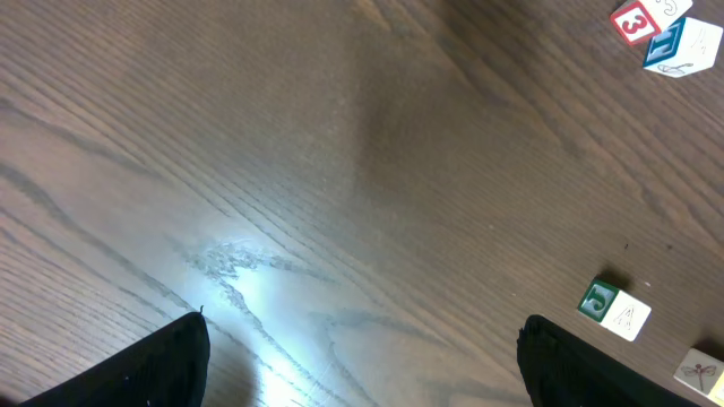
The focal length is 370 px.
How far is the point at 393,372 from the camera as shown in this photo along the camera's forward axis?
290 millimetres

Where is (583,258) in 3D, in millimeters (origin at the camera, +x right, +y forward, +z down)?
(176, 295, 44)

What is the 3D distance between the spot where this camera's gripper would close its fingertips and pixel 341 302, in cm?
19.2

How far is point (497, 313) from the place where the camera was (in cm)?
29.3

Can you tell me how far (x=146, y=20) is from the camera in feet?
0.841

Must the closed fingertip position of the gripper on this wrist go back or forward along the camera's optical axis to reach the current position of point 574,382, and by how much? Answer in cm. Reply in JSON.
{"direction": "back", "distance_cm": 2.3}

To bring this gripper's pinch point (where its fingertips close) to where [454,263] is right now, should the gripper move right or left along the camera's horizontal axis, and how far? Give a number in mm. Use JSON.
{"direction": "right", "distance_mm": 70}

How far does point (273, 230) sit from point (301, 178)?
44 mm

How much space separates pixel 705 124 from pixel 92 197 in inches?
18.79

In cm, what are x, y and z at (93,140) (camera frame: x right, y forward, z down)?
(-19.4, 25.9, -4.5)

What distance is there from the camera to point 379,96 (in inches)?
10.77

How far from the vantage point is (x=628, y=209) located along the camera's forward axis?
0.296m

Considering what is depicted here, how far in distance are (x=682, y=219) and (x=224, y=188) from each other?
36.7 centimetres

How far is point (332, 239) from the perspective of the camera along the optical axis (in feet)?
0.912

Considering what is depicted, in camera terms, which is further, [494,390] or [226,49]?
[494,390]

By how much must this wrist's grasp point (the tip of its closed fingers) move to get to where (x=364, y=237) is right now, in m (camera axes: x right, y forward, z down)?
(0.001, 0.185, -0.008)

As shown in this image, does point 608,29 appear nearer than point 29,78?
No

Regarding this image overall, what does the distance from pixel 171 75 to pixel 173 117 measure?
0.030 metres

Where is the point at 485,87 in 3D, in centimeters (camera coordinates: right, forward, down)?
(9.2, 27.9, -8.9)

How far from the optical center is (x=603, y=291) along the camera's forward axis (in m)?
0.281

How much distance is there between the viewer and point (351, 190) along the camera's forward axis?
0.908ft

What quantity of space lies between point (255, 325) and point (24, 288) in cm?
16.6

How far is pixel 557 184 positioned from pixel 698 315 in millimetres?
171

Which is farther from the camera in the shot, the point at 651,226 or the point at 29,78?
the point at 651,226

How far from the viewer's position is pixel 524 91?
0.925ft
